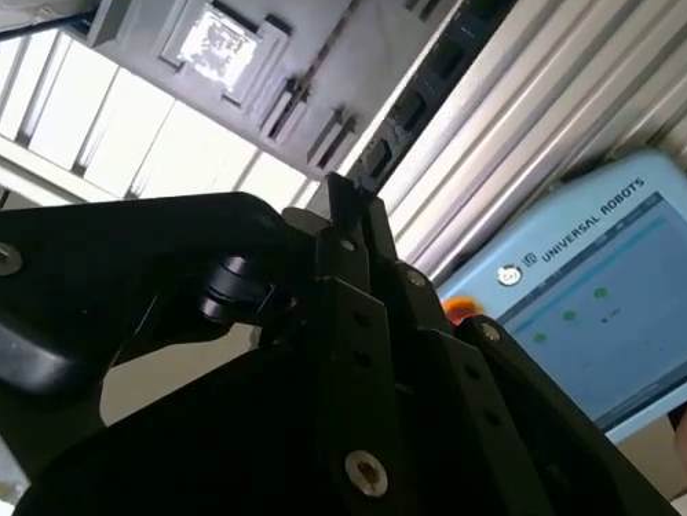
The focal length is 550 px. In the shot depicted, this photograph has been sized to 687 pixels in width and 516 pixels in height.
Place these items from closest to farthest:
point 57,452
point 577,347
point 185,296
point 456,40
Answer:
1. point 57,452
2. point 185,296
3. point 456,40
4. point 577,347

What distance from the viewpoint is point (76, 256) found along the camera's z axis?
0.079 m

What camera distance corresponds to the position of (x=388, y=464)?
0.218ft

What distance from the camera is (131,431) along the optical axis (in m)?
0.065

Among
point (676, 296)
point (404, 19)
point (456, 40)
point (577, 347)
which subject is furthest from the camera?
point (577, 347)

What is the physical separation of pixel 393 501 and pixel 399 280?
63mm

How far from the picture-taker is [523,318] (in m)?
0.409

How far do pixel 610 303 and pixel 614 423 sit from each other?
5.08 inches

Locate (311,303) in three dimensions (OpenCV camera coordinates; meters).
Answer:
(-0.006, 0.008, 0.095)

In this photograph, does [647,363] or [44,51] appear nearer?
[44,51]

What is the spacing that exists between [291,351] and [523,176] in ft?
1.070

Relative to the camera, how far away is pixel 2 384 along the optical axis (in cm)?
6.7

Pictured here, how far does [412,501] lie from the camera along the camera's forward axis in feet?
0.210

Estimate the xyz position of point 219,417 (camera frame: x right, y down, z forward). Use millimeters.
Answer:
(-16, 21, 73)

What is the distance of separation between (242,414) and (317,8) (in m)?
0.289

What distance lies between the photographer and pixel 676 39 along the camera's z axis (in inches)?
13.08

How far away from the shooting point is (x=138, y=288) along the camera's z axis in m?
0.085

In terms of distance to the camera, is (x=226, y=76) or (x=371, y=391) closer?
(x=371, y=391)

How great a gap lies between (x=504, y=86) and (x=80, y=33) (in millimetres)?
253

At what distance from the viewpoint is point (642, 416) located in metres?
0.457

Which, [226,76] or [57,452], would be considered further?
[226,76]

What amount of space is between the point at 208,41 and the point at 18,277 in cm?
27.3

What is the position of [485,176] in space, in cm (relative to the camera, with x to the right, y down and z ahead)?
(9.8, -5.7, 37.8)
